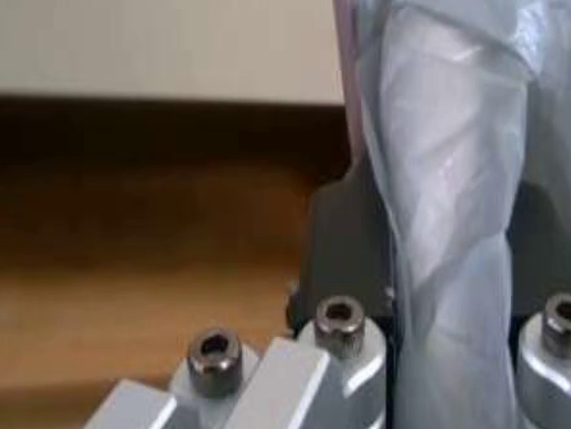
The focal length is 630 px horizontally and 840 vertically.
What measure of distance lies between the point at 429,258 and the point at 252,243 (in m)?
0.503

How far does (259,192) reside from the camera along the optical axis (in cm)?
63.9

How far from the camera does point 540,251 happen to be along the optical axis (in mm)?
104

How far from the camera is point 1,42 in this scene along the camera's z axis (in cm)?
33.4

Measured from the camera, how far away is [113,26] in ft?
1.103

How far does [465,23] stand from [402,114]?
0.017m

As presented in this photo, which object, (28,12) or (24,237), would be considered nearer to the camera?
(28,12)

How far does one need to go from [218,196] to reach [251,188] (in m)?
0.034

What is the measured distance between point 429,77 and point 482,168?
0.64 inches

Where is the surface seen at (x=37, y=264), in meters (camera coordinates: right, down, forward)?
(-0.205, 0.030, 0.553)

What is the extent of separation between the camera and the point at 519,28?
0.357 ft

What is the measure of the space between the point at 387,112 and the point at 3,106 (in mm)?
619

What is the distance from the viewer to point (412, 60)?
112 millimetres

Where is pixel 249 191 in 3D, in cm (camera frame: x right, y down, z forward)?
(-3.5, -1.8, 63.7)

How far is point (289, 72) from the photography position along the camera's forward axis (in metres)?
0.366

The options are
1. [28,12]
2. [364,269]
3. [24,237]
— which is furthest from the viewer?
[24,237]

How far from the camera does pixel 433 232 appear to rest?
0.102 metres

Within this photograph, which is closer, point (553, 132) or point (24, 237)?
point (553, 132)

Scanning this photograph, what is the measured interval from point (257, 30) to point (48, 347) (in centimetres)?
28.1

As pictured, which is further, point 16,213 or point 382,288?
point 16,213

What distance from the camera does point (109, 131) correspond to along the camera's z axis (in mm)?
657

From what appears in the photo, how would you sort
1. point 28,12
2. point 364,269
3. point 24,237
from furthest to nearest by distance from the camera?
point 24,237
point 28,12
point 364,269

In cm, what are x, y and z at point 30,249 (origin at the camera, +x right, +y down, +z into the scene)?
(-21.5, 2.1, 56.2)
